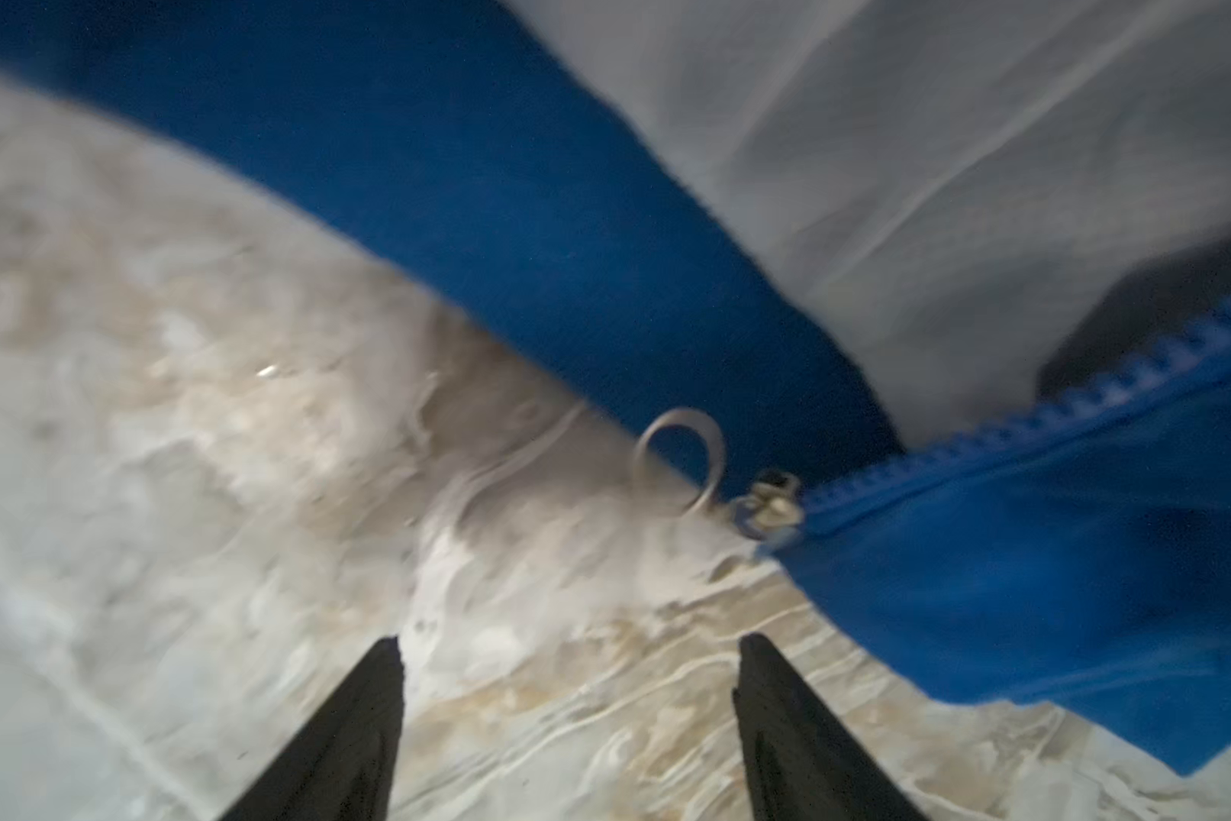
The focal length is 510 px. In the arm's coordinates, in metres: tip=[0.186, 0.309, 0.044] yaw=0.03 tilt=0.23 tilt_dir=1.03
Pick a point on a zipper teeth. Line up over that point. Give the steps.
Zipper teeth: at (1069, 407)
Where the gripper would land: (552, 561)
Error right in the image: about 0.065 m
Error up in the image: about 0.051 m
Image right, in the arm's axes = (cos(yaw), sin(yaw)) = (cos(0.03), sin(0.03)) = (1.000, 0.030)
Image up, in the arm's axes = (-sin(yaw), cos(yaw)) = (-0.030, 1.000)
Move = error right * image right + error up * image up = 0.065 * (1.000, 0.030) + 0.051 * (-0.030, 1.000) = (0.063, 0.053) m
Target = tip + move = (0.186, 0.309) + (0.063, 0.053) = (0.249, 0.362) m
Length of the move = sqrt(0.063^2 + 0.053^2) = 0.082 m
Already lined up (within 0.02 m)? 0.082 >= 0.02, so no
